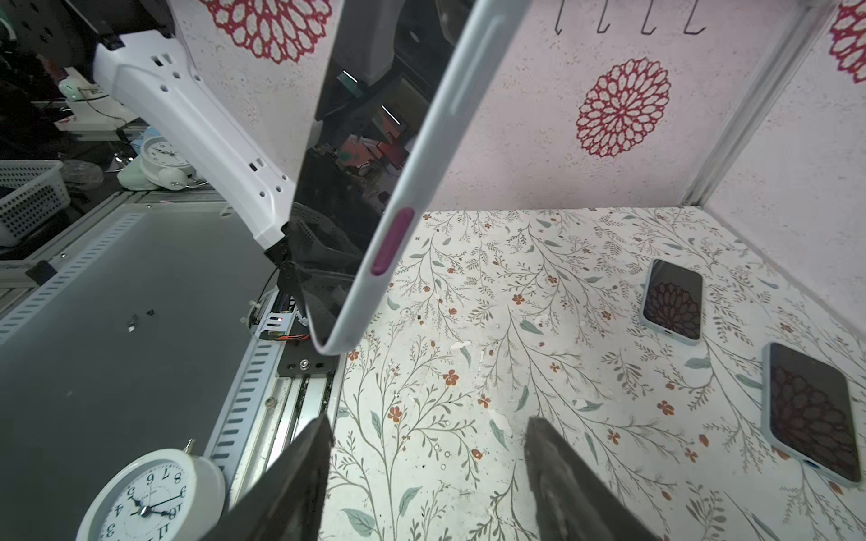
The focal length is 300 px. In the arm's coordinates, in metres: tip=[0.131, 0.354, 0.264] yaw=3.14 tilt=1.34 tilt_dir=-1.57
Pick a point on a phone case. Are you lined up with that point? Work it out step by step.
Phone case: pixel (428, 164)
Where the gripper would land if lowered straight down: below the image
Gap right in the image ≈ 0.000 m
Gap up in the image ≈ 0.023 m
Image right, in the arm's axes = (cos(yaw), sin(yaw)) = (cos(3.14), sin(3.14)) = (-1.000, 0.002)
Image up, in the arm's axes = (-sin(yaw), cos(yaw)) = (-0.002, -1.000)
Move = gap right × image right + gap up × image up = 0.000 × (-1.000, 0.002) + 0.023 × (-0.002, -1.000) = (0.000, -0.023) m
Goal = tip + move = (0.131, 0.354) + (0.000, -0.023) = (0.131, 0.331) m
Length of the move = √(0.000² + (-0.023)²) = 0.023 m
Lined up (within 0.02 m)? 0.023 ≥ 0.02, so no
